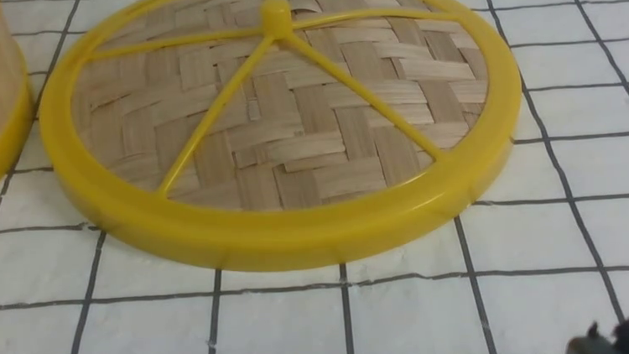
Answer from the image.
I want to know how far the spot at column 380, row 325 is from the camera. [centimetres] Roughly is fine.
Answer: About 27 centimeters
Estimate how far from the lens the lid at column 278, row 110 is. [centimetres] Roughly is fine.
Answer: About 32 centimeters
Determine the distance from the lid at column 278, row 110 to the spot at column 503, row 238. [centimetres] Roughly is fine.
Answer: About 11 centimeters
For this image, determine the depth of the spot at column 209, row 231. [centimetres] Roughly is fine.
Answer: About 29 centimeters
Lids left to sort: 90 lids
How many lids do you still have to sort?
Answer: I still have 90 lids to sort.
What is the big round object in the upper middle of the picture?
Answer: It looks like a lid made of woven strips with a yellow plastic rim and spokes.
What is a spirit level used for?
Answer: A spirit level is used to check whether a surface is perfectly horizontal or vertical.
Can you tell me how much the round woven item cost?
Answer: I can't tell its price from the photo.
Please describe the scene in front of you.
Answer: A round woven piece with a yellow rim, yellow spokes and a small central knob lies on a white surface with a dark grid pattern. Part of another tan and yellow object shows at the left edge. Something small and dark is partly visible in the bottom right corner.
